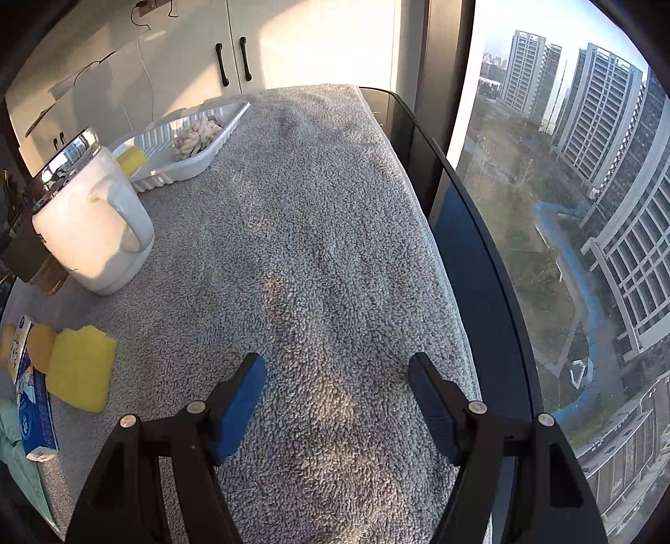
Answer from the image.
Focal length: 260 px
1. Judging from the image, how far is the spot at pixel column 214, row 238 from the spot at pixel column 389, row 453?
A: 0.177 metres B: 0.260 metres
A
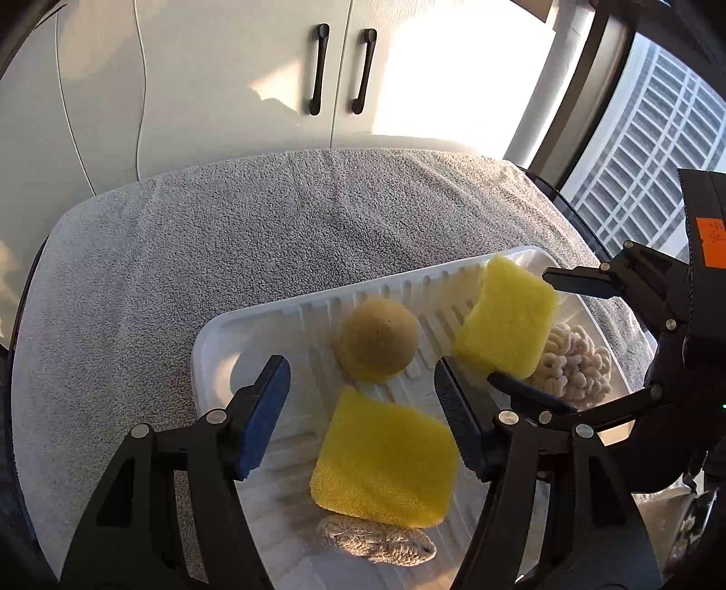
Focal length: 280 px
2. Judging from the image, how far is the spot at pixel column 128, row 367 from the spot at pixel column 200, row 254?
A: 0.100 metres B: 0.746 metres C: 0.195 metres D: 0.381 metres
A
